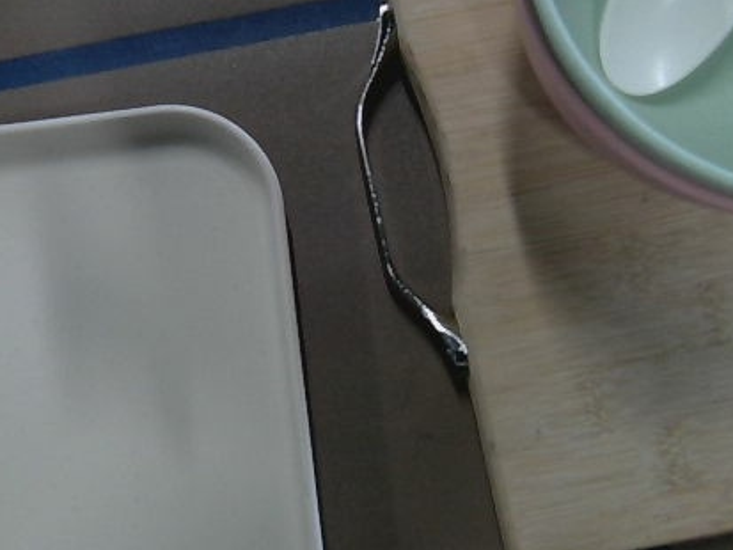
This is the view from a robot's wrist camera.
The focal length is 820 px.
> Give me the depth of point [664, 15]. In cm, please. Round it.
Close to 22 centimetres.
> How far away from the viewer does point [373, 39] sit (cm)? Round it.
Close to 26 centimetres.
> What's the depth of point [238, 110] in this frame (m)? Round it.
Around 0.26 metres.
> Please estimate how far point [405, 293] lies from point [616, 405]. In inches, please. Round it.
~3 inches
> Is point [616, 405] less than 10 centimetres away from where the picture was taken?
No.
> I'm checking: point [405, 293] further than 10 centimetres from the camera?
Yes.
